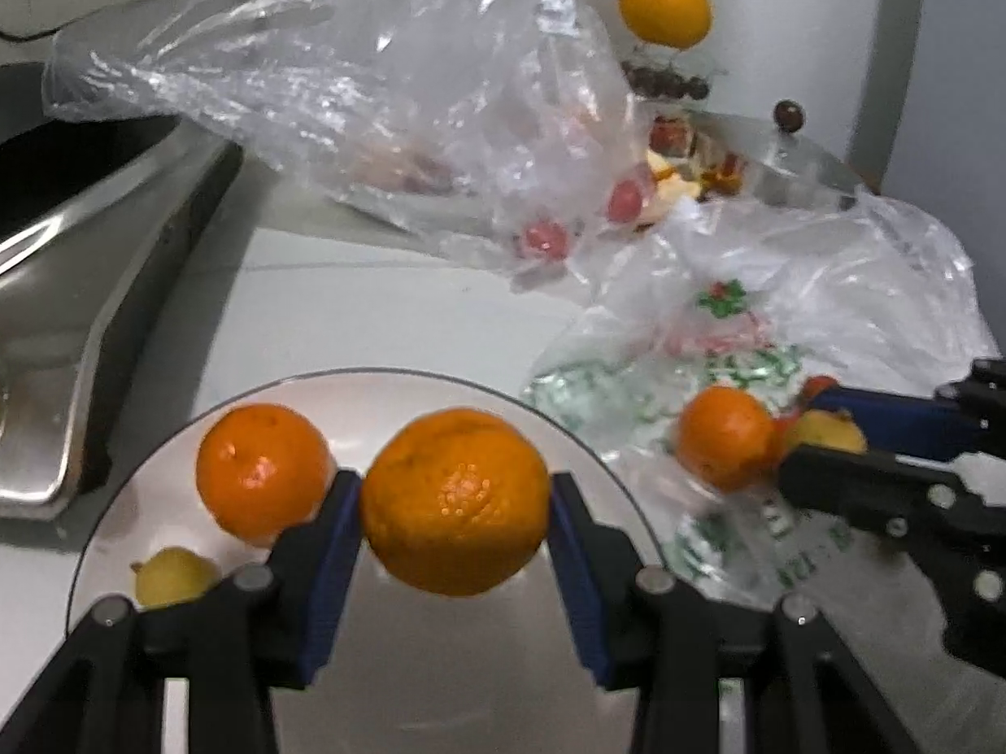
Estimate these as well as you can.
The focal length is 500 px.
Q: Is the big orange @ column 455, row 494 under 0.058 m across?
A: yep
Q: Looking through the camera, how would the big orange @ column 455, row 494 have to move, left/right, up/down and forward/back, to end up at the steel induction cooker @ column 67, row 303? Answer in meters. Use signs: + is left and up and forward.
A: 0.135, 0.047, 0.039
